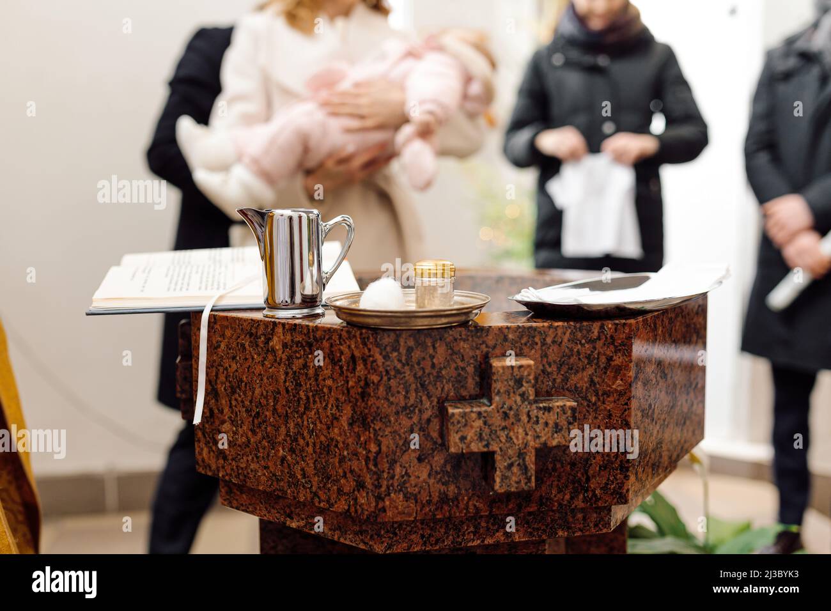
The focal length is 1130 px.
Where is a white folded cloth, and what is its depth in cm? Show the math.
Pixel: (645, 292)
Opposite edges: (514, 296), (729, 275)
Size in the image = sqrt((729 - 514)**2 + (296 - 275)**2) = 216 px
Actual size ~ 28.3 cm
Distance = focal length * actual size / size in the image = 1130 * 28.3 / 216 = 148.1 cm
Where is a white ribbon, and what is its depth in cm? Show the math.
Pixel: (205, 348)
Opposite edges: (194, 422), (225, 289)
Size in the image = sqrt((225 - 194)**2 + (422 - 289)**2) = 137 px
Actual size ~ 17.2 cm
Distance = focal length * actual size / size in the image = 1130 * 17.2 / 137 = 141.9 cm
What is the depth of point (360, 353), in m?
1.304
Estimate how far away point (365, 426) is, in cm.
130.9
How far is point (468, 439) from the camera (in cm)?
130.7
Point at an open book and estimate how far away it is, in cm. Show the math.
Pixel: (199, 281)
Opposite edges: (96, 291), (351, 268)
Size in the image = sqrt((351 - 96)**2 + (291 - 268)**2) = 256 px
Actual size ~ 34.6 cm
Distance = focal length * actual size / size in the image = 1130 * 34.6 / 256 = 152.7 cm
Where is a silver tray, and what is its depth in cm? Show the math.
Pixel: (603, 307)
Opposite edges: (511, 300), (697, 295)
Size in the image = sqrt((697 - 511)**2 + (300 - 295)**2) = 186 px
Actual size ~ 22.9 cm
Distance = focal length * actual size / size in the image = 1130 * 22.9 / 186 = 139.1 cm
